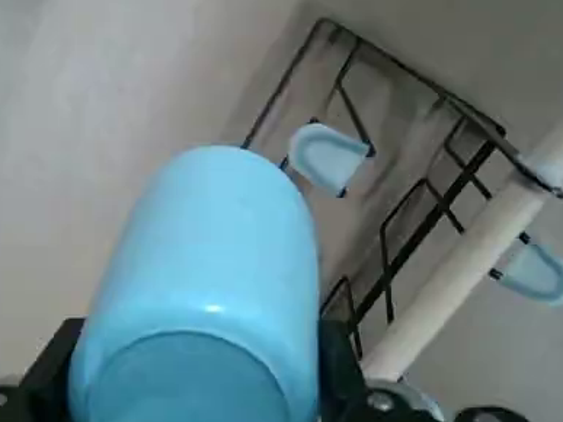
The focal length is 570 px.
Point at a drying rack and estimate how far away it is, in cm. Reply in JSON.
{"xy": [474, 122], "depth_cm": 34.3}
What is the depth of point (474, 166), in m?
0.347
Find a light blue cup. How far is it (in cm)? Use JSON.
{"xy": [194, 368], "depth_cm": 11.5}
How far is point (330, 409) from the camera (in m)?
0.116
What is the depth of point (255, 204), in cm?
15.4
